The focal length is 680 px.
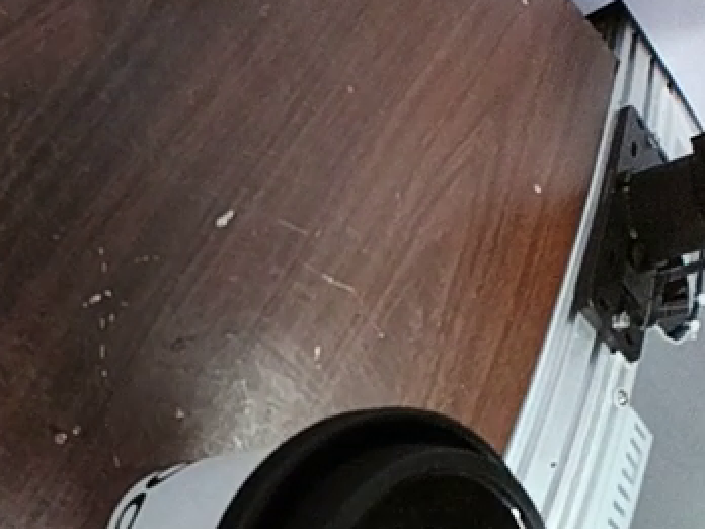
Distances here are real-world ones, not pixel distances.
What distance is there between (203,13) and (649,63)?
450mm

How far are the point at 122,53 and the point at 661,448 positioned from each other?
0.407m

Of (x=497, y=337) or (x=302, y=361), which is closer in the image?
(x=302, y=361)

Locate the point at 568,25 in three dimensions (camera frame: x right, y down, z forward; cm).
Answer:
(16.7, -18.1, 48.4)

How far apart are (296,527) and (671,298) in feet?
1.376

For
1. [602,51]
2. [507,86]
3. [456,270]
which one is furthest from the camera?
[602,51]

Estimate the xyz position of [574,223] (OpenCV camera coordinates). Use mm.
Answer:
(140, -26, 416)

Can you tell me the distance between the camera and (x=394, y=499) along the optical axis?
0.399 feet

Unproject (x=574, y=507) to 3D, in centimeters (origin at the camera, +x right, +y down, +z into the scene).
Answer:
(12.7, 13.2, 35.1)

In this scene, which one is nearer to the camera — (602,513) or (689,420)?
(602,513)

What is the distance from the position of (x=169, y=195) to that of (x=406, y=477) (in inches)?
6.30

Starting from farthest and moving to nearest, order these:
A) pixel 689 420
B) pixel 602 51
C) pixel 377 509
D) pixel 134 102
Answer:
pixel 602 51
pixel 689 420
pixel 134 102
pixel 377 509

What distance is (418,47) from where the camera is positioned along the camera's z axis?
361mm

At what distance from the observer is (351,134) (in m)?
0.312

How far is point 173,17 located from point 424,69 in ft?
0.475

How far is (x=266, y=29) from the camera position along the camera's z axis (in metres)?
0.296

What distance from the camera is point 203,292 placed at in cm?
24.7

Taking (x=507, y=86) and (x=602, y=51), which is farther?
(x=602, y=51)

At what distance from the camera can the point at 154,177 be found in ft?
0.804

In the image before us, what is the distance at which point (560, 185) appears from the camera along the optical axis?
414 millimetres

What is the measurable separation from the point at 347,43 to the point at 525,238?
145 mm

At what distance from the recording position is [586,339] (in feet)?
1.294

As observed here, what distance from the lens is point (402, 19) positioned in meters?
0.359
